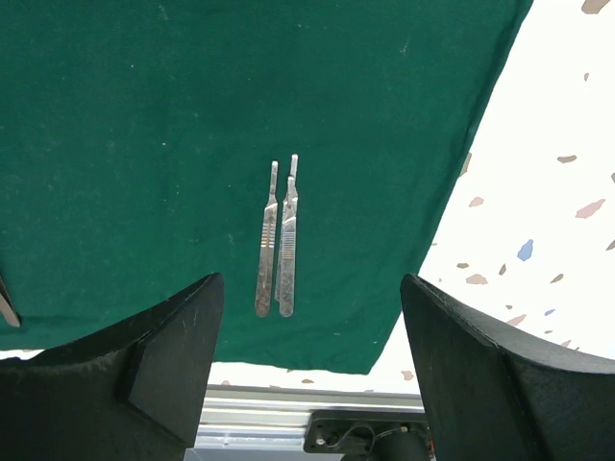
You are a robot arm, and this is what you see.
camera-to-surface at (x=356, y=279) distance: 29.8 centimeters
distance from camera to the surface at (x=389, y=65): 21.3 centimeters
the surface at (x=343, y=96) / the surface at (x=246, y=69) distance: 5.7 centimeters
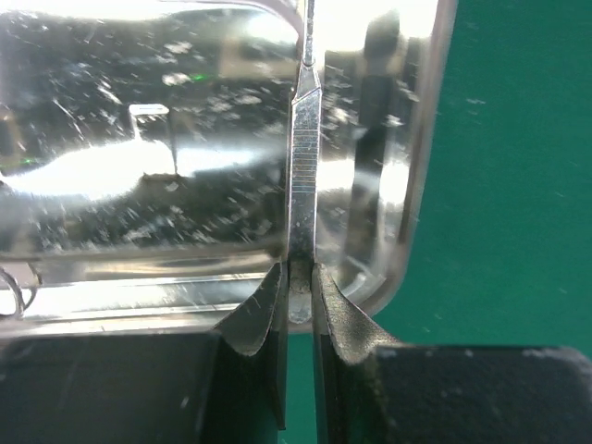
camera-to-surface at (x=473, y=297) distance: 17.7 centimeters
distance from camera to the surface at (x=52, y=89): 11.3 centimeters
the surface at (x=265, y=422) / the surface at (x=52, y=89) distance: 11.7 centimeters
